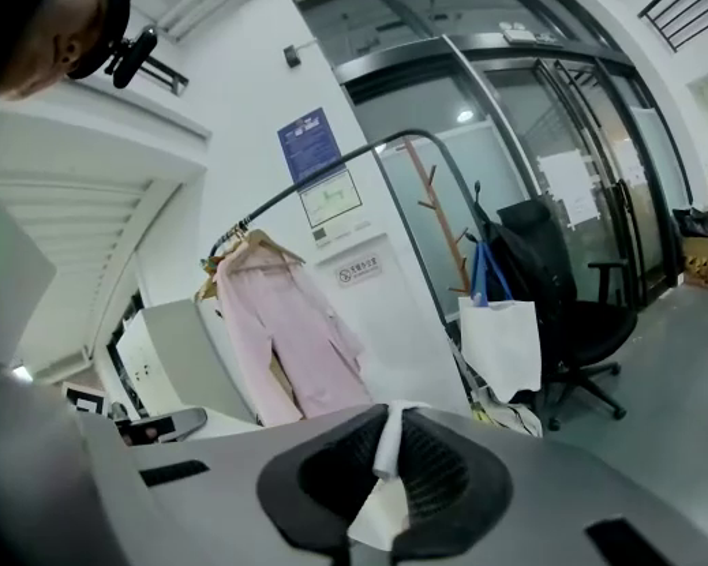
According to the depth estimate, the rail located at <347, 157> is 63.4 cm from the camera.
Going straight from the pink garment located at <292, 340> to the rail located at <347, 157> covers 62.6 cm.
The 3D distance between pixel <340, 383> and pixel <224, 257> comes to 64.0 cm.
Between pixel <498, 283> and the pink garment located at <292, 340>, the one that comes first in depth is pixel <498, 283>.
